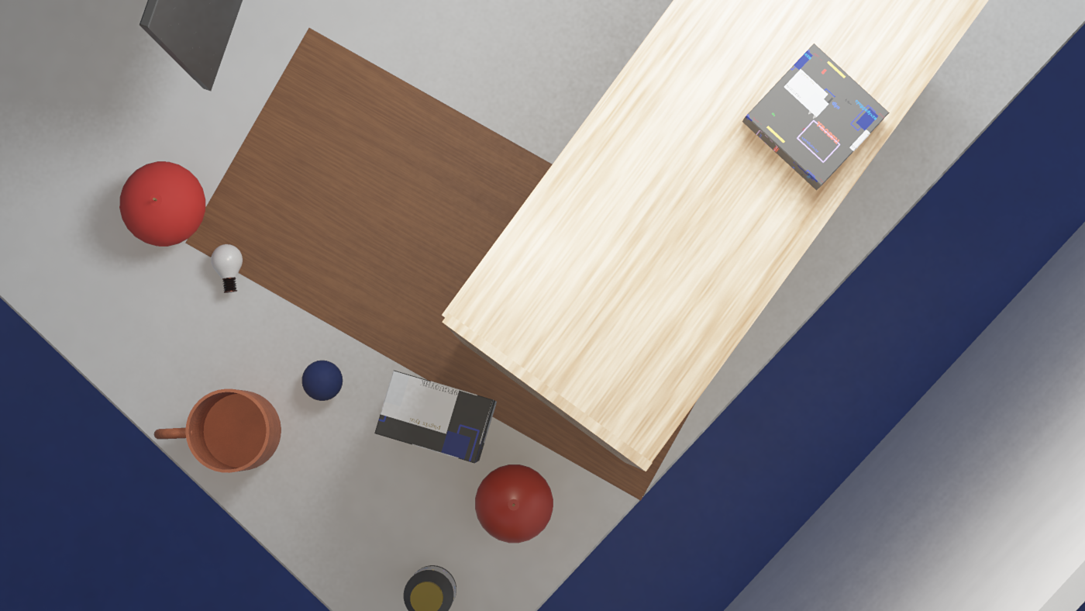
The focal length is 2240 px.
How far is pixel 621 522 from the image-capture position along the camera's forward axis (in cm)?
309.8

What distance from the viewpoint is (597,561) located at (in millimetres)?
3096

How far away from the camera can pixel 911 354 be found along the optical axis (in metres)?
3.111

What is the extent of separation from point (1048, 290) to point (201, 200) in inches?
48.30

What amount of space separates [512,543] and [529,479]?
0.291 feet

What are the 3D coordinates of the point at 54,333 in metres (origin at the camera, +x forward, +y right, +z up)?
(2.202, -0.480, -0.027)

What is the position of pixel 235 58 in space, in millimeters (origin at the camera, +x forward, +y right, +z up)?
(2217, -304, 245)

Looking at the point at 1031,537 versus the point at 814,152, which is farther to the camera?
the point at 1031,537

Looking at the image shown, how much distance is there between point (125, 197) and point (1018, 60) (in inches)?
34.88

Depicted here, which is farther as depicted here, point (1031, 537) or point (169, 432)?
point (169, 432)

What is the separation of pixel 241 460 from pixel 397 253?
0.254 metres

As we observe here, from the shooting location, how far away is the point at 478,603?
218.8 cm

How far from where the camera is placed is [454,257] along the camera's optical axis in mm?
2206

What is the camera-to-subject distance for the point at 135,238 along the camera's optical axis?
2207 millimetres

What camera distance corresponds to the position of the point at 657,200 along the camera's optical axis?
1760mm

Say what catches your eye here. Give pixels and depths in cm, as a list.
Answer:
- bottle (430, 590): 207.2 cm

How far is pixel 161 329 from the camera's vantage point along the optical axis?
2.202 m

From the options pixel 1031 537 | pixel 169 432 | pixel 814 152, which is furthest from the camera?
pixel 169 432
